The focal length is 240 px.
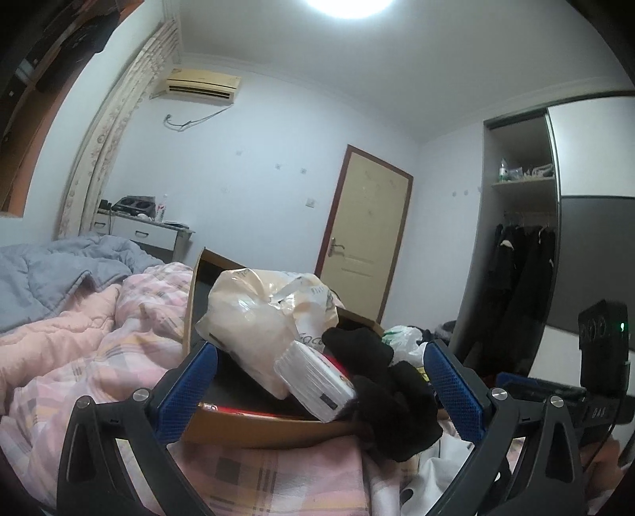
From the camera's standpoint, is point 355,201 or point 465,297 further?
point 355,201

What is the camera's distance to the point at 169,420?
60mm

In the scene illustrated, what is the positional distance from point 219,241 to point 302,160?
110.4cm

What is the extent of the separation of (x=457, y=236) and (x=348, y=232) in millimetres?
1069

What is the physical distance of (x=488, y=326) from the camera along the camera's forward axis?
1.08m

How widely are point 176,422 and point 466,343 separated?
1.49 meters

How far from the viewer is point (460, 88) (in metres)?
1.50

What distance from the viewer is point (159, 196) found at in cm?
178.6

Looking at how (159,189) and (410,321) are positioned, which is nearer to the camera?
(159,189)

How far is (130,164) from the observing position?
5.327ft

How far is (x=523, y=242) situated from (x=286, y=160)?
2.06 meters

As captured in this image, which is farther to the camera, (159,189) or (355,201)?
(355,201)

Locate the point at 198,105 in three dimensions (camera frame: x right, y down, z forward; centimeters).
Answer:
(-117.8, -158.6, 177.4)

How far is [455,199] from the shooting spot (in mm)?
1990

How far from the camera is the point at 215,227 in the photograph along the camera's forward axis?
6.609ft

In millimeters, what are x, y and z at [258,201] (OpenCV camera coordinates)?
(-548, -611, 2125)

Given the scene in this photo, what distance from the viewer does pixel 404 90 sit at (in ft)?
6.13
